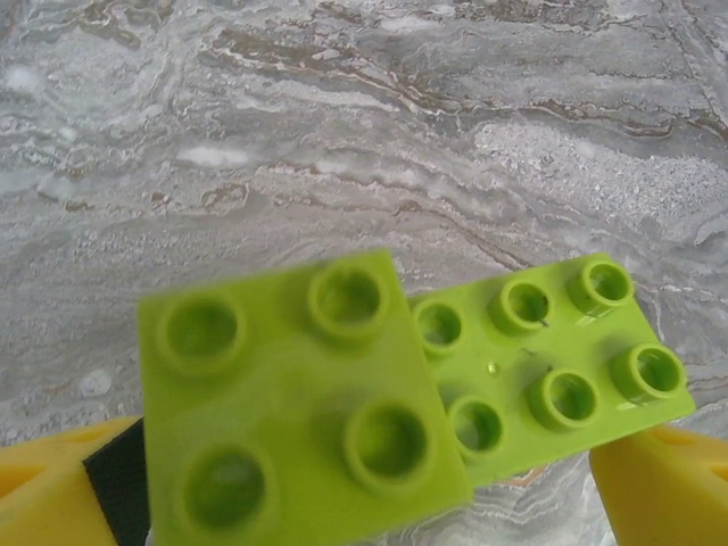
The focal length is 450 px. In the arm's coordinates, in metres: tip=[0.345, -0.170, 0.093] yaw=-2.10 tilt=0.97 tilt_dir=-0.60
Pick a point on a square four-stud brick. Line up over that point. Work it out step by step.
Square four-stud brick: at (298, 398)
Spot straight below the gripper: (375, 441)
Error right in the image ≈ -0.013 m
Error up in the image ≈ -0.004 m
Image right, in the arm's axes = (cos(yaw), sin(yaw)) = (cos(-2.10), sin(-2.10)) = (-0.505, -0.863)
Image up, in the arm's axes = (-sin(yaw), cos(yaw)) = (0.863, -0.505)
Move = error right * image right + error up * image up = -0.013 * (-0.505, -0.863) + (-0.004) * (0.863, -0.505) = (0.003, 0.013) m
Target = tip + move = (0.345, -0.170) + (0.003, 0.013) = (0.348, -0.157) m
Length of the move = sqrt(0.003^2 + 0.013^2) = 0.013 m
Lined up to begin with (within 0.02 m)? 0.013 < 0.02, so yes
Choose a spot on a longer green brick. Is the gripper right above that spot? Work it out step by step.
Longer green brick: at (557, 358)
Spot straight below the gripper: (375, 441)
Error right in the image ≈ 0.027 m
Error up in the image ≈ 0.009 m
Image right, in the arm's axes = (cos(yaw), sin(yaw)) = (cos(-2.10), sin(-2.10)) = (-0.505, -0.863)
Image up, in the arm's axes = (-sin(yaw), cos(yaw)) = (0.863, -0.505)
Move = error right * image right + error up * image up = 0.027 * (-0.505, -0.863) + 0.009 * (0.863, -0.505) = (-0.006, -0.028) m
Target = tip + move = (0.345, -0.170) + (-0.006, -0.028) = (0.339, -0.198) m
Length of the move = sqrt((-0.006)^2 + (-0.028)^2) = 0.029 m
Lined up (within 0.02 m)? 0.029 >= 0.02, so no
